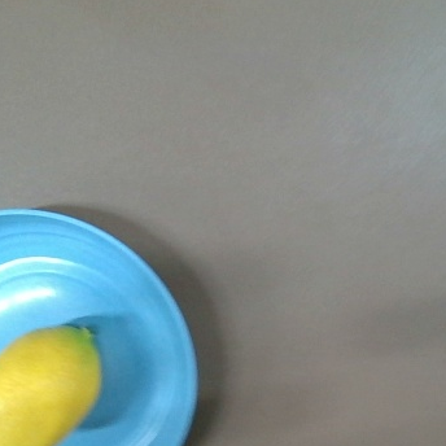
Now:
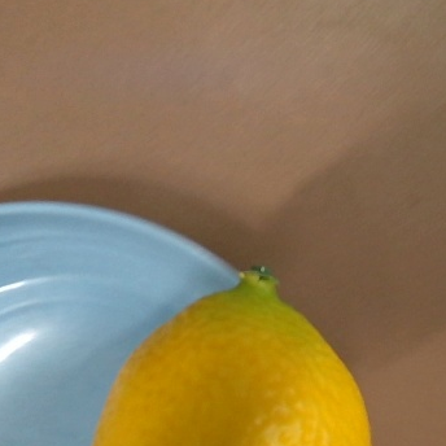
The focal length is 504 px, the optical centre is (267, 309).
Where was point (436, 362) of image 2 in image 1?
[286, 409]
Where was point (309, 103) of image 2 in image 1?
[257, 223]
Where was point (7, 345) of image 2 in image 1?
[32, 291]
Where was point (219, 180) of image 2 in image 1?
[191, 246]
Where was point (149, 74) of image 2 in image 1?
[174, 176]
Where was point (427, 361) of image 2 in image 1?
[281, 406]
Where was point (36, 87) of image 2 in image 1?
[111, 160]
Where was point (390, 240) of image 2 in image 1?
[280, 320]
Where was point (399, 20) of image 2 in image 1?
[323, 198]
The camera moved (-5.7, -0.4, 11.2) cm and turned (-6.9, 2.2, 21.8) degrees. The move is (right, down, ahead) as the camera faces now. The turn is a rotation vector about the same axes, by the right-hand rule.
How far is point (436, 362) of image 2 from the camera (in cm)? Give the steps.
In image 1: (286, 409)
Lens distortion: small
With the camera's turn undone = (286, 409) rotated by (6.9, -2.2, -21.8) degrees = (291, 338)
Disparity in x = 291 - 436 = -145 px
Pixels from centre = 291 - 267 = 24 px
Depth = (focal length · move right - pixels from centre · move ahead) / disparity = (504 · (-5.7) - 24 · 11.2) / (-145) = (-2872.8 - 268.8) / (-145) = -3141.6 / (-145) = 21.7 cm
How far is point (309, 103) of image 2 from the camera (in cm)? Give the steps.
In image 1: (257, 223)
Lens distortion: small
With the camera's turn undone = (257, 223) rotated by (6.9, -2.2, -21.8) degrees = (194, 174)
Disparity in x = 194 - 309 = -115 px
Pixels from centre = 194 - 267 = -73 px
Depth = (focal length · move right - pixels from centre · move ahead) / disparity = (504 · (-5.7) - (-73) · 11.2) / (-115) = (-2872.8 - (-817.6)) / (-115) = -2055.2 / (-115) = 17.9 cm
